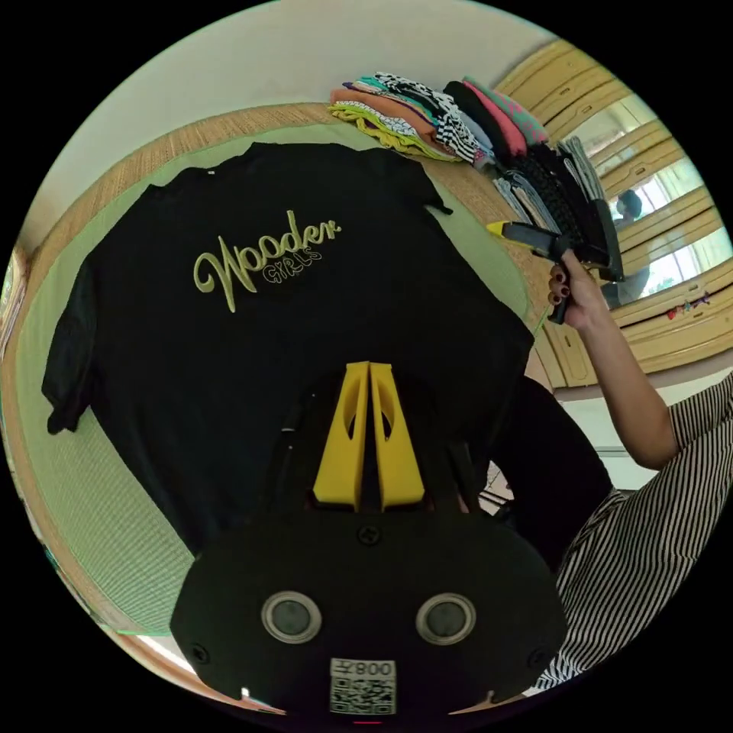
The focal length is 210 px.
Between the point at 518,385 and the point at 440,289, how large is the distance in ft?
0.621

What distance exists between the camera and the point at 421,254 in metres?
0.278

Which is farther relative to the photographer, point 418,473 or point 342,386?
point 342,386

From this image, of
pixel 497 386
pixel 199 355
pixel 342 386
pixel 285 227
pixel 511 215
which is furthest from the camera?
pixel 511 215

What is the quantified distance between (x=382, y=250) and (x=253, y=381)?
0.224 m

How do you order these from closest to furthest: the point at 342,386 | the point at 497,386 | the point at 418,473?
the point at 418,473 → the point at 342,386 → the point at 497,386

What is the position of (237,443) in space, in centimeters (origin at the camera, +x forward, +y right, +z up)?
(16.7, -12.0, -6.2)

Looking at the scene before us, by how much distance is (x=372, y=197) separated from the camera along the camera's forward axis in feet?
0.888

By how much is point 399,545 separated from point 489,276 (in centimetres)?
43.9

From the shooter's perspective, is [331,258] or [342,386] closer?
[342,386]

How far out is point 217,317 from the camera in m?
0.181

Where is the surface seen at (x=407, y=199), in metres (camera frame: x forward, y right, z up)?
(0.290, 0.062, 0.294)

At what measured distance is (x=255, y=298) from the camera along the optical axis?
197 mm

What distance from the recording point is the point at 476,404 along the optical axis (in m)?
0.259

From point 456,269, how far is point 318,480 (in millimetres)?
335

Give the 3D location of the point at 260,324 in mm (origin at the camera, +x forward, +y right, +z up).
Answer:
(196, -110, 50)

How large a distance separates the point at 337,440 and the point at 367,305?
0.190 meters

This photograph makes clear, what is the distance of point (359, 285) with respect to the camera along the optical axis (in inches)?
9.38

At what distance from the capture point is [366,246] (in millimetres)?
252

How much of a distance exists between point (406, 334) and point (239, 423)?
199 mm

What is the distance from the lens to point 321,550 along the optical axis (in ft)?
0.141

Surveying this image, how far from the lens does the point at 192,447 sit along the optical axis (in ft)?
0.494

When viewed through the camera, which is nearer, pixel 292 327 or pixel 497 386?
pixel 292 327
